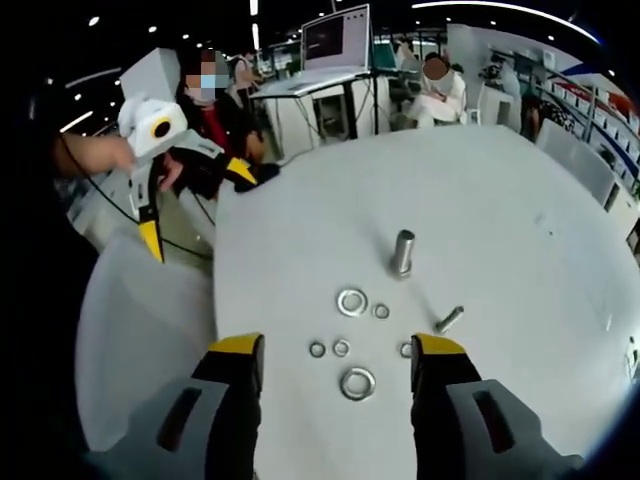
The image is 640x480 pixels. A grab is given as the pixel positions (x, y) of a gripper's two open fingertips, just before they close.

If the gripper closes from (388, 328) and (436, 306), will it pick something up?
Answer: No

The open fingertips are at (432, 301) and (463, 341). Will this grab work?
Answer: Yes

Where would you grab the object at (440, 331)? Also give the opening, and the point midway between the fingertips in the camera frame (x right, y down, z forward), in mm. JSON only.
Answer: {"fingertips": [[427, 334], [467, 308]], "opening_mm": 55, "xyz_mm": [121, 76, 175]}

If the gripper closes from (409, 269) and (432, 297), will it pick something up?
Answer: No

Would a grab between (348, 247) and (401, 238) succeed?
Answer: No

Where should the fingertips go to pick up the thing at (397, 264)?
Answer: [[389, 261], [416, 247]]

